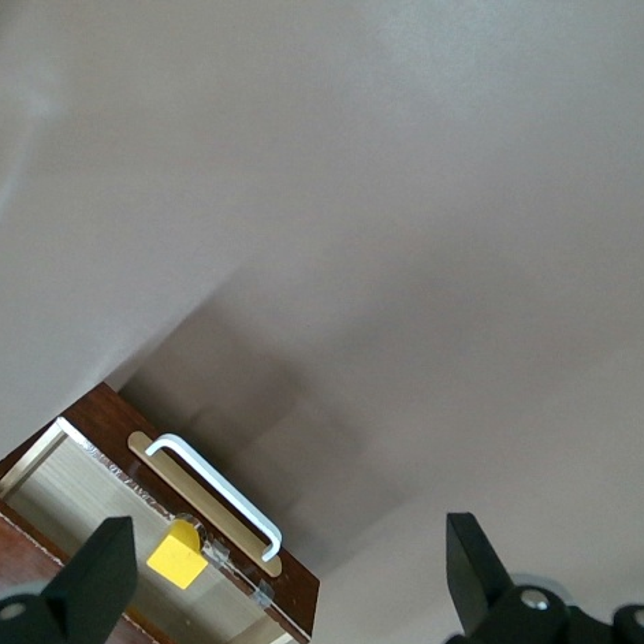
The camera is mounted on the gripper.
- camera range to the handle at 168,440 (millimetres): 502
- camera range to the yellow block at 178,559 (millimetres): 520
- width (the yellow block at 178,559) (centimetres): 4.9
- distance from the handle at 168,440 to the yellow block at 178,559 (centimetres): 12.3
